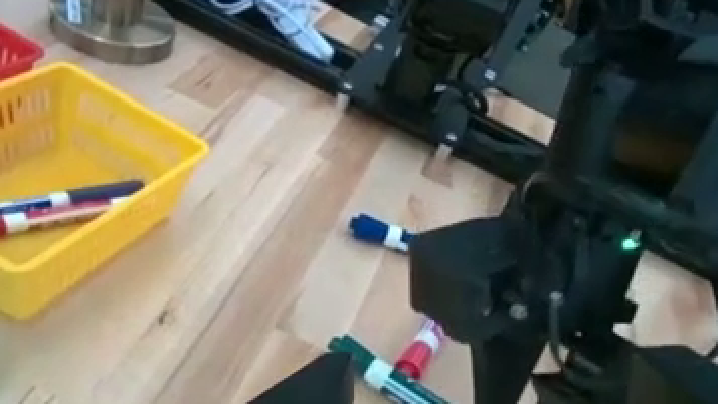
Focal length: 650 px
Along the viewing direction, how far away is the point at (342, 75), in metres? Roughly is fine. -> roughly 0.65 m
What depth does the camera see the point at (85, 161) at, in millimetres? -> roughly 462 mm
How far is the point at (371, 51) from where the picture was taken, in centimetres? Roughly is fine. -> roughly 69 cm
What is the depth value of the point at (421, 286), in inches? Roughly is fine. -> roughly 10 in
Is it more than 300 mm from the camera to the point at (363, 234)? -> yep
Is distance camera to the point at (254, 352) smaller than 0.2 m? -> nope
